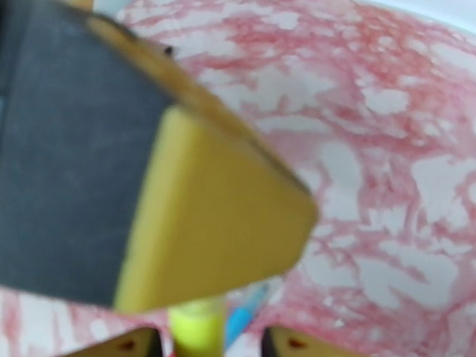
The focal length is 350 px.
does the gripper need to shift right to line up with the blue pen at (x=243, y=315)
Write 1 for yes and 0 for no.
1
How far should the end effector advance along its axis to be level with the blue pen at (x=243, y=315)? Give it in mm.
108 millimeters
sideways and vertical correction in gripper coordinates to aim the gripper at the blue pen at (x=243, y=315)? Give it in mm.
right by 19 millimeters, then down by 115 millimeters
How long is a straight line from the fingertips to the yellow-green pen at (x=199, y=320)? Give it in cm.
2.0 centimeters
